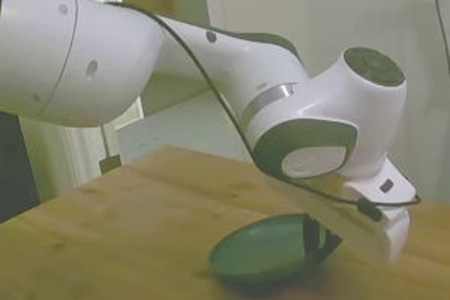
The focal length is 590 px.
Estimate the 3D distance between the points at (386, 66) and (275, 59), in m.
0.120
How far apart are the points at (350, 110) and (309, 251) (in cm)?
29.6
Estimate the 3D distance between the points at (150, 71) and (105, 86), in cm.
5.2
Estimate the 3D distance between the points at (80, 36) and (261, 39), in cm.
26.6
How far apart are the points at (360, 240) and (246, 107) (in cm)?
23.8
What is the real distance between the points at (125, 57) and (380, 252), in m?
0.410
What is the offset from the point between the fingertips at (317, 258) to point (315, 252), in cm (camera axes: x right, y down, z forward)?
-0.3, -1.2, -1.2
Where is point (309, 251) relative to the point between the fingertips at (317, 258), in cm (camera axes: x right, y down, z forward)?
-1.2, -1.5, -1.6
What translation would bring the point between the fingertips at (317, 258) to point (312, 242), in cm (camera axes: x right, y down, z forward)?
-0.9, -3.1, -2.9
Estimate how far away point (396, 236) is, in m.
0.677
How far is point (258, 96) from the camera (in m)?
0.614
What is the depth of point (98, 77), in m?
0.459
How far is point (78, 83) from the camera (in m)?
0.453
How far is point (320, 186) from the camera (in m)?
0.689
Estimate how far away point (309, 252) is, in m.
0.812
